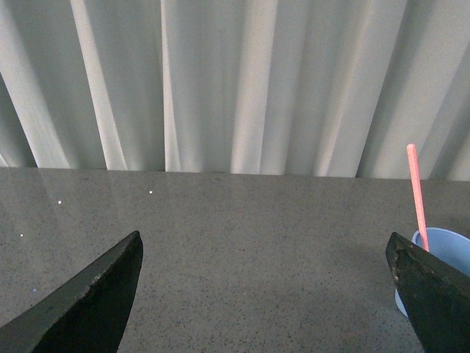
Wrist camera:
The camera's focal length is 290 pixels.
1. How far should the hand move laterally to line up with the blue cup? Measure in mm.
Right by 254 millimeters
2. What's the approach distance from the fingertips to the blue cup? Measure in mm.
189 millimeters
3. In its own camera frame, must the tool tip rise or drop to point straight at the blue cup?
Down
